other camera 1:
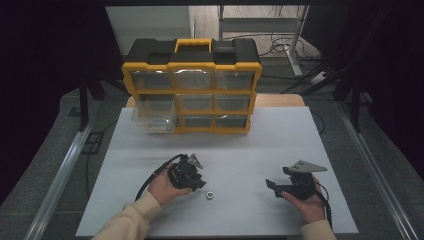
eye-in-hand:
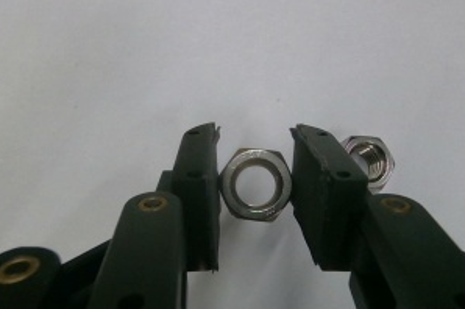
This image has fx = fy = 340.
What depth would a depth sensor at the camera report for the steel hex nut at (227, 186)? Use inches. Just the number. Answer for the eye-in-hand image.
3.7
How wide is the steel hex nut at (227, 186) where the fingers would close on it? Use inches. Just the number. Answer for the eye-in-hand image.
0.7
